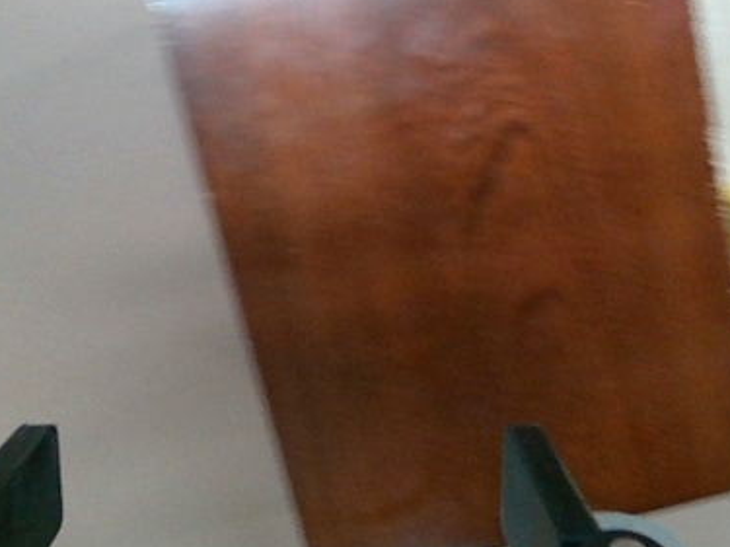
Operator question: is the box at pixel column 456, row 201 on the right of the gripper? yes
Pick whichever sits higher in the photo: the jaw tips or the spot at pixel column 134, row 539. the jaw tips
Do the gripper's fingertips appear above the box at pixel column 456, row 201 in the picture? no
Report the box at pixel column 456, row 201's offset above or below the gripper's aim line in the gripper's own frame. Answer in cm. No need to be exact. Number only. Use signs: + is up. 3
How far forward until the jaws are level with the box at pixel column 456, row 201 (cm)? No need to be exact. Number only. 22
